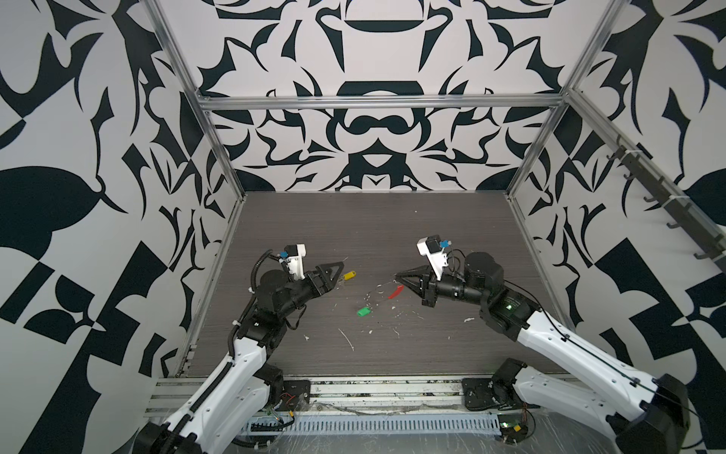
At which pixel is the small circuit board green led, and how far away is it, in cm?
(514, 428), 71.1 cm
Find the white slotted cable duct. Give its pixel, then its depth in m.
(436, 424), 0.714 m
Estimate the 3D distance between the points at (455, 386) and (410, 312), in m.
0.228
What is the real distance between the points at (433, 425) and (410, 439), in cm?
6.7
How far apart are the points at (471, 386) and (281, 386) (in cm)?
48.9
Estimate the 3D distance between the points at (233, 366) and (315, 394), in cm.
33.8
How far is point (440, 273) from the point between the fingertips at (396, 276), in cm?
10.5
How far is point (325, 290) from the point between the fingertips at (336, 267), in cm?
10.7
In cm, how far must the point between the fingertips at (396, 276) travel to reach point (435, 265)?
10.7
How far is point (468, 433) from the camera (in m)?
0.703
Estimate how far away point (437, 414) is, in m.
0.727
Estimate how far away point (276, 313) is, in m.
0.601
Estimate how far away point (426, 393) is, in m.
0.764
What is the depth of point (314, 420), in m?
0.716
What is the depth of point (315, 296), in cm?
70.6
